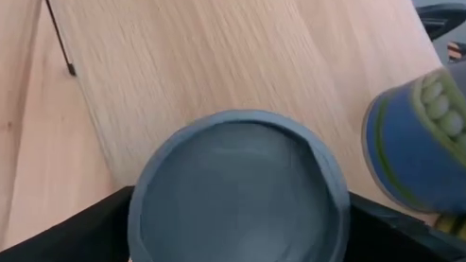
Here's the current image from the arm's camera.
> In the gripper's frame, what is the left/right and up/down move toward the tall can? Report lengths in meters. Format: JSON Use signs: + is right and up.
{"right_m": 0.081, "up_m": 0.023}
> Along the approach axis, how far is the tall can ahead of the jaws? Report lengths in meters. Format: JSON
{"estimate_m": 0.020}
